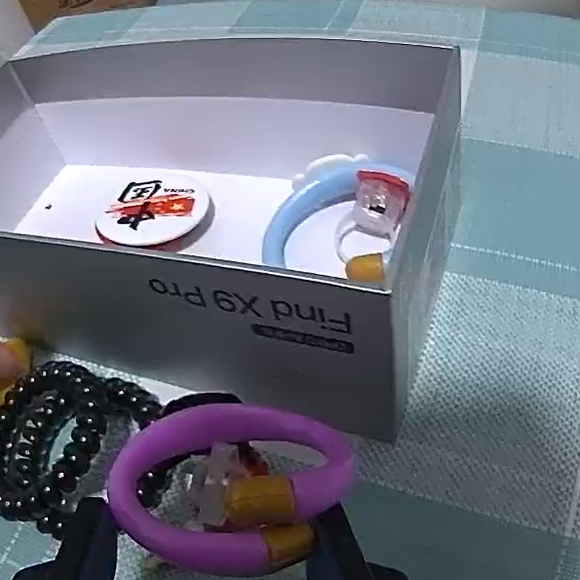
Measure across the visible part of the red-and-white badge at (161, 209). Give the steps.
Actual span: about 3.8 cm
Endpoints: (106, 209), (209, 209)
Span in the image = 209 - 106 = 103 px
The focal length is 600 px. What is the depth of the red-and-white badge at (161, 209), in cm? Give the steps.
Distance = focal length * actual span / span in the image = 600 * 3.8 / 103 = 22.1 cm
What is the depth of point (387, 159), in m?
0.189
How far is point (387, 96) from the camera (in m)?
0.168
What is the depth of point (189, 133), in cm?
22.1
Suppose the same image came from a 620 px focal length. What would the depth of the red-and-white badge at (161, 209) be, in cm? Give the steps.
Distance = focal length * actual span / span in the image = 620 * 3.8 / 103 = 22.9 cm
